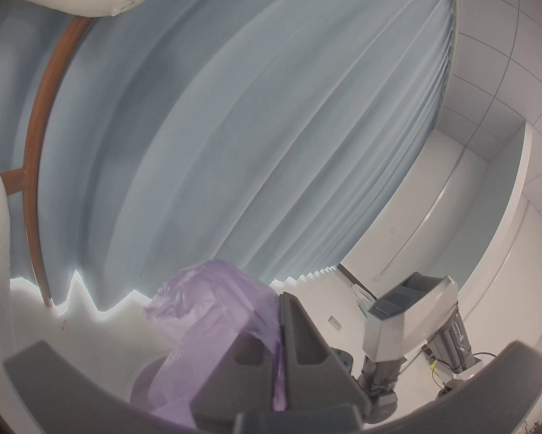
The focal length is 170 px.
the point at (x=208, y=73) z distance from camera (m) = 0.19
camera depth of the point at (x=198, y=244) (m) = 0.41
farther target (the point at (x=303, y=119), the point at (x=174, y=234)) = point at (x=174, y=234)
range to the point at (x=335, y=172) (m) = 0.61
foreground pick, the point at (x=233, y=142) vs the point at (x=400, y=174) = point at (x=233, y=142)
